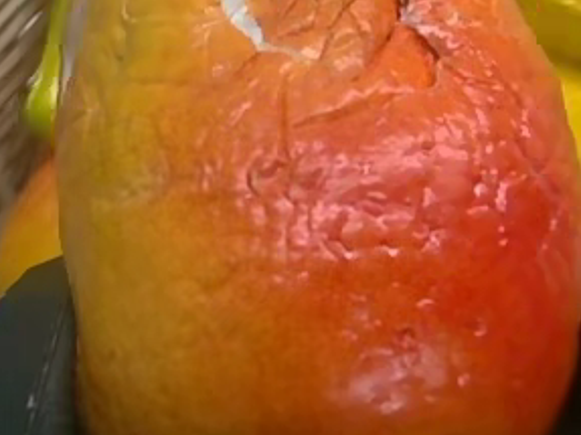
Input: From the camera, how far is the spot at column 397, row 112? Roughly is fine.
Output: 3 inches
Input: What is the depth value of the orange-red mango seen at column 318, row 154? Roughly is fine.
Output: 3 inches
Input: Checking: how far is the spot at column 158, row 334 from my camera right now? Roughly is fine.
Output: 3 inches
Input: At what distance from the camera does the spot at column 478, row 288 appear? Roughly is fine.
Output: 3 inches
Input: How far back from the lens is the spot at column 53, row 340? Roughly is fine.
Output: 3 inches
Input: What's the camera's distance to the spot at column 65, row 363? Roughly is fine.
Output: 3 inches
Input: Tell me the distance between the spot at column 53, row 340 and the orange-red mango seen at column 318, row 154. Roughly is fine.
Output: 1 inch
